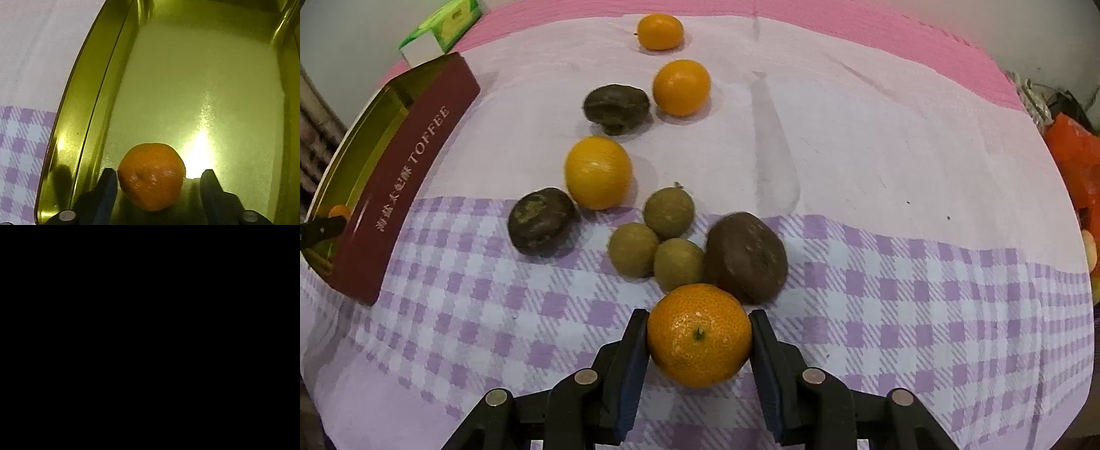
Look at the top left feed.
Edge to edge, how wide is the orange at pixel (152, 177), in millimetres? 38 mm.
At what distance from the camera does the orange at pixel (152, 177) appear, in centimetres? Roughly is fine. 11 cm.
